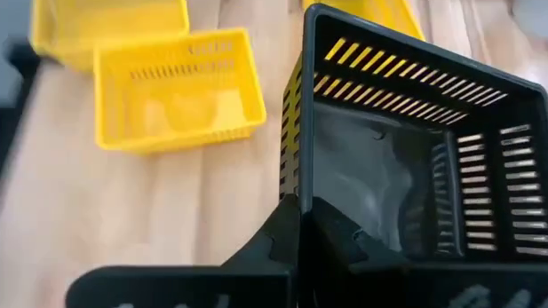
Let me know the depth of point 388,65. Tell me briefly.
Roughly 152 millimetres.

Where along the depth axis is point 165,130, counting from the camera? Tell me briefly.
It's about 324 millimetres away.

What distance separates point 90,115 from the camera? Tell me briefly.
Point 90,115 sits about 327 millimetres away.

